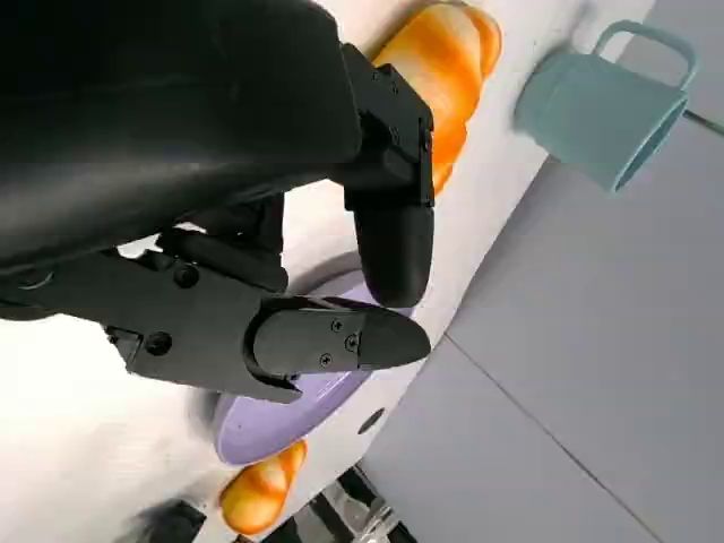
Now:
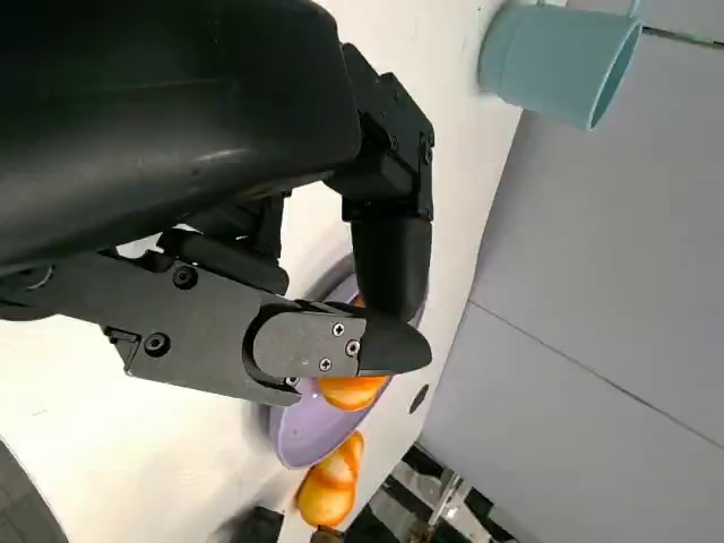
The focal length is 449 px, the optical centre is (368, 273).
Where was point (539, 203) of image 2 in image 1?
[537, 254]
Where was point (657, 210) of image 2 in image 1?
[651, 289]
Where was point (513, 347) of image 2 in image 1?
[476, 391]
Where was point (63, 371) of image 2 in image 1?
out of view
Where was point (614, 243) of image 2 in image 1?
[602, 311]
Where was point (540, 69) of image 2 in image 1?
[578, 121]
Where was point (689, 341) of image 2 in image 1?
[652, 424]
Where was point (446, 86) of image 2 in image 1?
[482, 114]
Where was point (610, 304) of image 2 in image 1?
[583, 370]
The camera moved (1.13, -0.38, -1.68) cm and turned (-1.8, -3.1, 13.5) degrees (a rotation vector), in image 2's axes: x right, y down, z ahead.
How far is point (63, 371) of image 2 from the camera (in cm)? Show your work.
Match in image 1: out of view, so can't triangulate
Depth by eye ≈ 17.8 cm
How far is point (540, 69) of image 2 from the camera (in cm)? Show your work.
Match in image 1: (578, 121)
Lens distortion: small
Corrected for the turn = (578, 121) rotated by (1.8, 3.1, -13.5) degrees = (566, 51)
Parallax in x = 566 − 540 = 26 px
Pixels from centre = 566 − 368 = 198 px
Depth = (focal length × move right − pixels from centre × move ahead) / parallax = (449 × 1.13 − 198 × (-1.68)) / 26 = (507.37 − (-332.64)) / 26 = 840.01 / 26 = 32.3 cm
